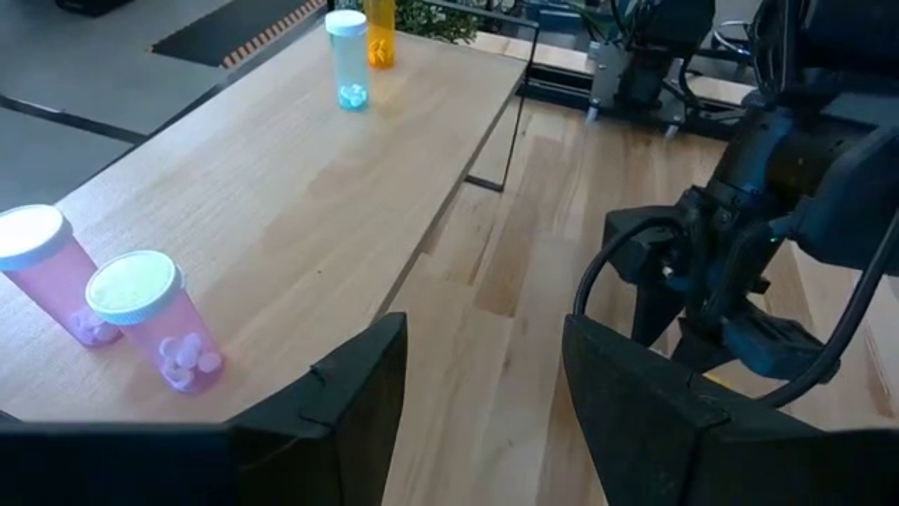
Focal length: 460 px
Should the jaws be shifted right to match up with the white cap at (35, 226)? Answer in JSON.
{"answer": false}

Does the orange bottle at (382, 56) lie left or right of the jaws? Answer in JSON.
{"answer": "left"}

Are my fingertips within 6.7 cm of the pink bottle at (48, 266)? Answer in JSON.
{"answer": false}

